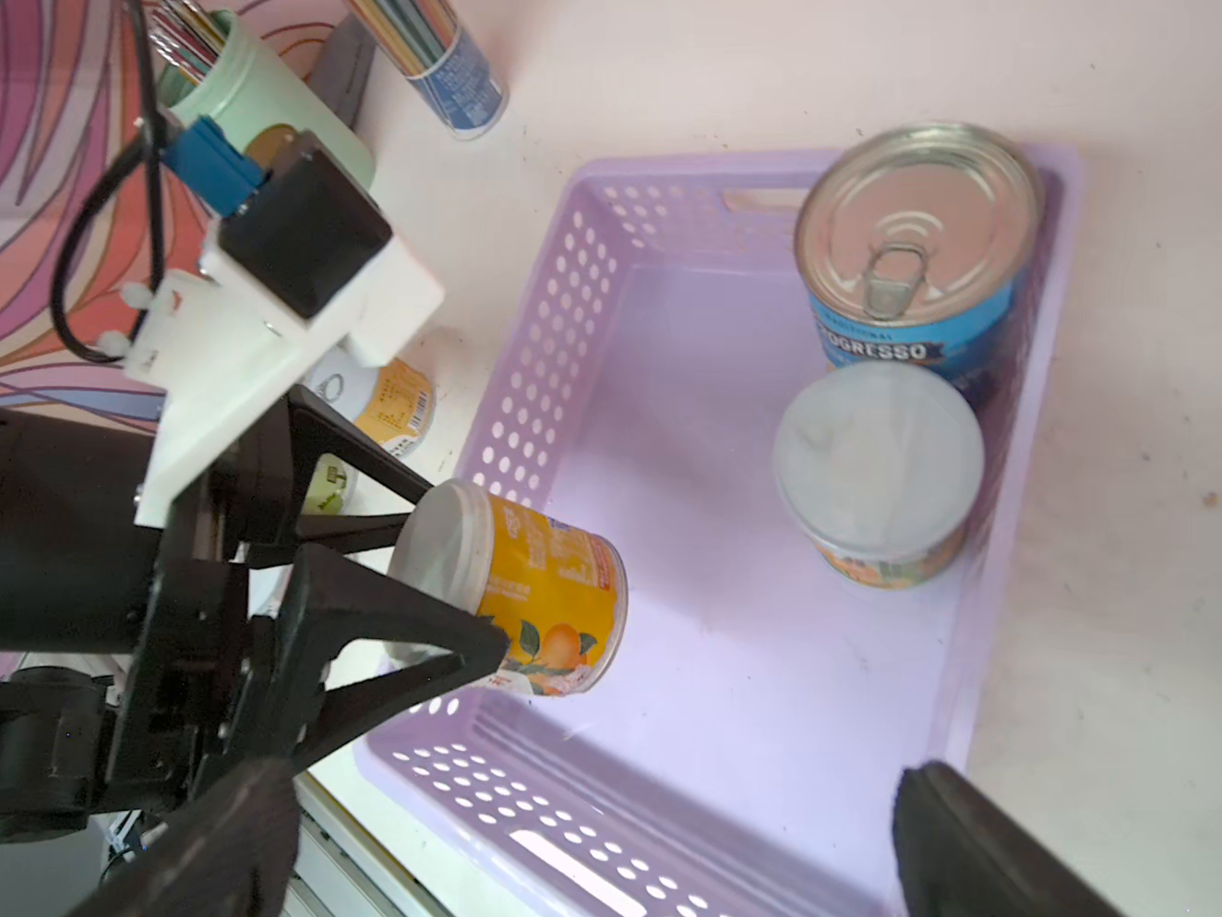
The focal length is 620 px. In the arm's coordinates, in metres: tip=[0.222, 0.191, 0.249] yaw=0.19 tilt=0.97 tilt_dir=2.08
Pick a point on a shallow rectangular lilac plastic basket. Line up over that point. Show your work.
Shallow rectangular lilac plastic basket: pixel (675, 807)
Where the gripper would land: (817, 772)
Gap right in the picture ≈ -0.072 m
Gap up in the picture ≈ -0.017 m
Picture right, in the arm's axes = (cos(yaw), sin(yaw)) = (cos(0.19), sin(0.19)) = (0.982, 0.189)
Picture up, in the arm's axes = (-sin(yaw), cos(yaw)) = (-0.189, 0.982)
Move = gap right × picture right + gap up × picture up = -0.072 × (0.982, 0.189) + (-0.017) × (-0.189, 0.982) = (-0.067, -0.030) m
Goal = tip + move = (0.222, 0.191) + (-0.067, -0.030) = (0.155, 0.161) m
Distance to move = √((-0.067)² + (-0.030)²) = 0.073 m
Lined up already (within 0.02 m)? 0.073 ≥ 0.02, so no
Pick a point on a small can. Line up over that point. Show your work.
Small can: pixel (921, 214)
Where the gripper would land: (817, 772)
Gap right in the picture ≈ 0.080 m
Gap up in the picture ≈ 0.187 m
Picture right, in the arm's axes = (cos(yaw), sin(yaw)) = (cos(0.19), sin(0.19)) = (0.982, 0.189)
Picture up, in the arm's axes = (-sin(yaw), cos(yaw)) = (-0.189, 0.982)
Move = gap right × picture right + gap up × picture up = 0.080 × (0.982, 0.189) + 0.187 × (-0.189, 0.982) = (0.043, 0.199) m
Goal = tip + move = (0.222, 0.191) + (0.043, 0.199) = (0.265, 0.390) m
Distance to move = √(0.043² + 0.199²) = 0.204 m
Lined up already (within 0.02 m)? 0.204 ≥ 0.02, so no
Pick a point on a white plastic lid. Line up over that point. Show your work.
White plastic lid: pixel (878, 457)
Where the gripper would land: (817, 772)
Gap right in the picture ≈ 0.049 m
Gap up in the picture ≈ 0.106 m
Picture right, in the arm's axes = (cos(yaw), sin(yaw)) = (cos(0.19), sin(0.19)) = (0.982, 0.189)
Picture up, in the arm's axes = (-sin(yaw), cos(yaw)) = (-0.189, 0.982)
Move = gap right × picture right + gap up × picture up = 0.049 × (0.982, 0.189) + 0.106 × (-0.189, 0.982) = (0.028, 0.113) m
Goal = tip + move = (0.222, 0.191) + (0.028, 0.113) = (0.250, 0.304) m
Distance to move = √(0.028² + 0.113²) = 0.116 m
Lined up already (within 0.02 m)? 0.116 ≥ 0.02, so no
